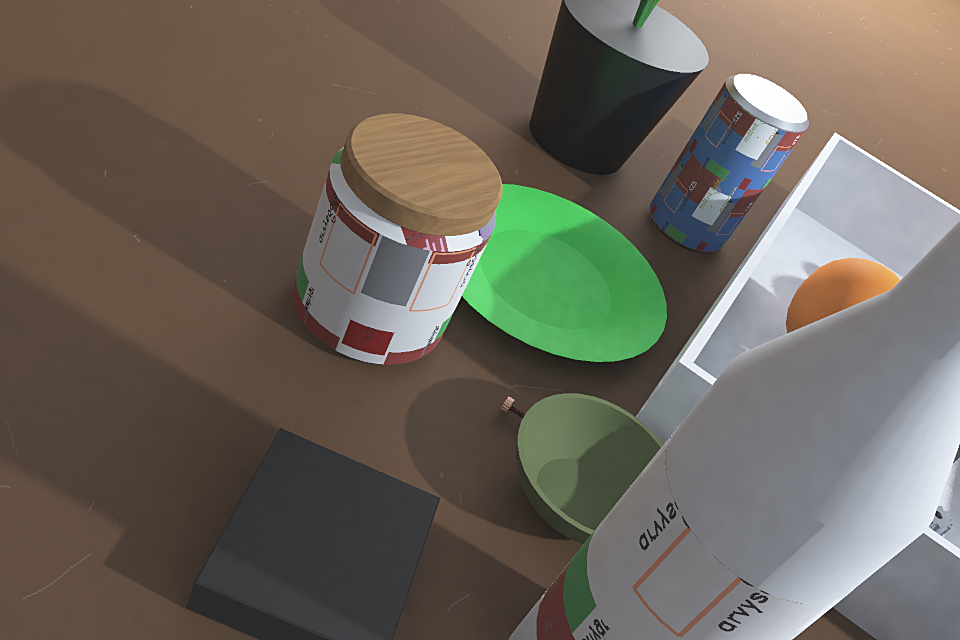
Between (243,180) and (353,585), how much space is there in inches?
11.41

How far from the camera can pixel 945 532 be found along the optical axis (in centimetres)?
55.5

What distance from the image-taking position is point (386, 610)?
0.378 metres

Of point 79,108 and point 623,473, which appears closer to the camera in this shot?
point 623,473

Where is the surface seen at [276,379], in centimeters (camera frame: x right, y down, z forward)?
(-10.4, 3.0, 47.1)

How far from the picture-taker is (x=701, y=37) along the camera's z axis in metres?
1.037

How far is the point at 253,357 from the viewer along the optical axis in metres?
0.476

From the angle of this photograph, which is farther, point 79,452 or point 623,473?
point 623,473

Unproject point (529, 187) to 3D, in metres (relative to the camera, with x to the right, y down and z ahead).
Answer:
(0.035, -0.094, 0.658)

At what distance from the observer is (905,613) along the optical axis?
18.84 inches

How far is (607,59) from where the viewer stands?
0.654m

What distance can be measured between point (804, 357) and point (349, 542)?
213 millimetres

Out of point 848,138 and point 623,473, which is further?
point 848,138

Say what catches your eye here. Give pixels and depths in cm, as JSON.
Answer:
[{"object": "can", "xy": [727, 162], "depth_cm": 65.2}, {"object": "box", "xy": [316, 549], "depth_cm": 38.6}]

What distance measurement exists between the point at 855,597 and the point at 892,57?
97.6 centimetres

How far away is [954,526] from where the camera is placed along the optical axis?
582 mm

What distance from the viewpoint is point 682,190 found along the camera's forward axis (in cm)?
68.2

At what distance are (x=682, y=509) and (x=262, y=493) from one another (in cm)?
18.8
